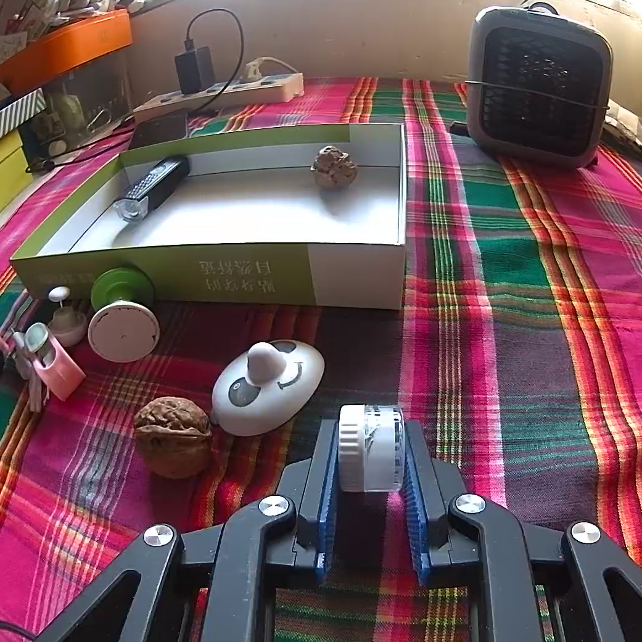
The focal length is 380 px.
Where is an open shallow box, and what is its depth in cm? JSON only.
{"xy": [358, 282], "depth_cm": 15.6}
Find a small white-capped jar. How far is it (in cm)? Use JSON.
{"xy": [371, 448], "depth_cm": 10.2}
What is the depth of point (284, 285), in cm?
16.0
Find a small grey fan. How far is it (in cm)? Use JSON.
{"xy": [539, 86], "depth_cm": 22.1}
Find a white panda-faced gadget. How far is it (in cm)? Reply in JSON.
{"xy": [269, 386], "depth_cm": 11.9}
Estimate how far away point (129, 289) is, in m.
0.15
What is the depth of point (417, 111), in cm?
36.2
